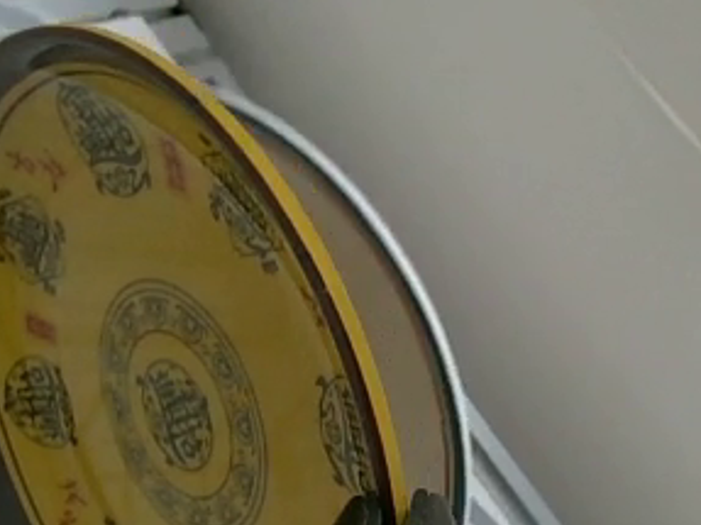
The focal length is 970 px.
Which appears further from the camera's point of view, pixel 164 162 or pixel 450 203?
pixel 450 203

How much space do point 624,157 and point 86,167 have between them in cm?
25.3

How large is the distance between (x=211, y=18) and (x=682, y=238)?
29.7 cm

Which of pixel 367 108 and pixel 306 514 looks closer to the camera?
pixel 306 514

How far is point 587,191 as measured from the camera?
40.5 cm

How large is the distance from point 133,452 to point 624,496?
29.2cm

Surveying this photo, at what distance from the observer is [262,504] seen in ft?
0.594

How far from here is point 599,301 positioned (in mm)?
416

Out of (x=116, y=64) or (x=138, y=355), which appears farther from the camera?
(x=138, y=355)

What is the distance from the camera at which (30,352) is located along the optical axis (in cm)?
21.9

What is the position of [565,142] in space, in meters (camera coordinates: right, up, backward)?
(0.090, 0.049, -0.406)

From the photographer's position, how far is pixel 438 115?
1.488 feet

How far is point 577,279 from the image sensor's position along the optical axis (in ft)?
1.381

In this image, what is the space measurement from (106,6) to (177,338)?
1.200 feet

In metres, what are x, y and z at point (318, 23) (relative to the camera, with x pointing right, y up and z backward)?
(-0.014, 0.115, -0.494)

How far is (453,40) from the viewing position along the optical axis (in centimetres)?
43.5

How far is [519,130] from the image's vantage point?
42.2 centimetres
